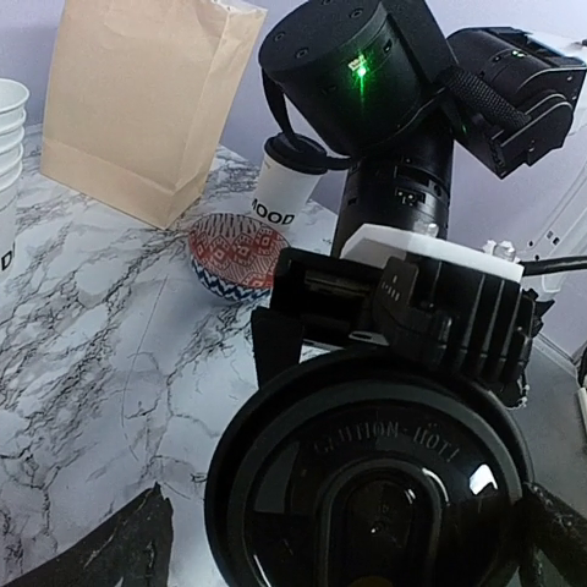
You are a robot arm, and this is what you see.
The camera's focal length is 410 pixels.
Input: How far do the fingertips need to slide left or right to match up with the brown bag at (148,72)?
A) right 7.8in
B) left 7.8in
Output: B
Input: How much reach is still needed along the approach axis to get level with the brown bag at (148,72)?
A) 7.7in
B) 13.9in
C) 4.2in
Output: B
